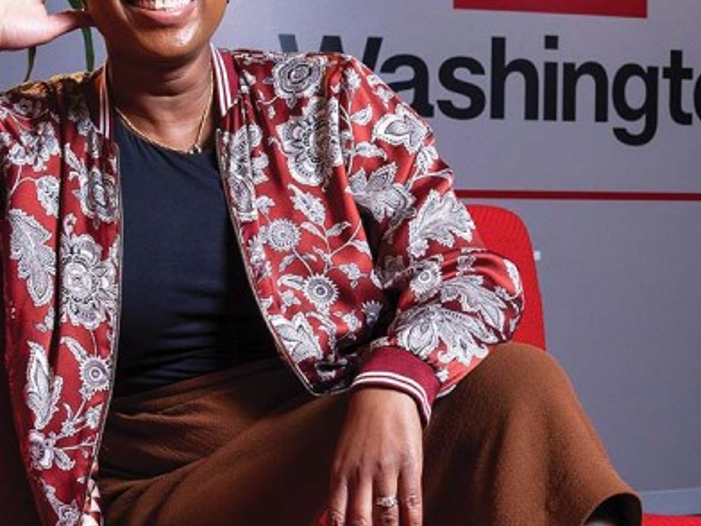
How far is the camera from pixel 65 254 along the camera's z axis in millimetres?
1749

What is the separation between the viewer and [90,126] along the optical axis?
1841mm

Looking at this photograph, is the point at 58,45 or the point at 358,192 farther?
the point at 58,45

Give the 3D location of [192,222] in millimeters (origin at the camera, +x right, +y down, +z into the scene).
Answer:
(-199, -51, 1819)

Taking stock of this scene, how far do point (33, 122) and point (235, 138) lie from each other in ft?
0.86

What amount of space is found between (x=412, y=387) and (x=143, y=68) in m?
0.58

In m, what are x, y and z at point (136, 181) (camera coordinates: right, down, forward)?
(-0.27, -0.10, 1.83)

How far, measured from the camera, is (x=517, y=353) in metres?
1.61

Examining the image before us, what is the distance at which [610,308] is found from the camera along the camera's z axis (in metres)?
4.35

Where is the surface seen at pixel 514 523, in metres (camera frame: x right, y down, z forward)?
(0.16, 0.26, 1.46)

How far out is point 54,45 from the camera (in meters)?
3.88

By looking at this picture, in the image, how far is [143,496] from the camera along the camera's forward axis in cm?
175

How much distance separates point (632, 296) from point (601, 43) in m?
0.76

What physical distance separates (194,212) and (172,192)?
0.13 feet

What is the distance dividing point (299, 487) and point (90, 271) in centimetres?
39

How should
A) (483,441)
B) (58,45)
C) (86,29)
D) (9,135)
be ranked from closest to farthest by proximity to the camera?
(483,441), (9,135), (86,29), (58,45)

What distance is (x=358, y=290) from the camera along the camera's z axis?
1809 millimetres

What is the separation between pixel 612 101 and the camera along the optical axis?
4285mm

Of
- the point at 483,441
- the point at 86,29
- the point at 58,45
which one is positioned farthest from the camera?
the point at 58,45

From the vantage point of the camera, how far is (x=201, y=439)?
1.76 meters

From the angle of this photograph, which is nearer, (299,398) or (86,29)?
(299,398)

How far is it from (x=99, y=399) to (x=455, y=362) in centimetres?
44

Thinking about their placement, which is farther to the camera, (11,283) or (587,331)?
(587,331)
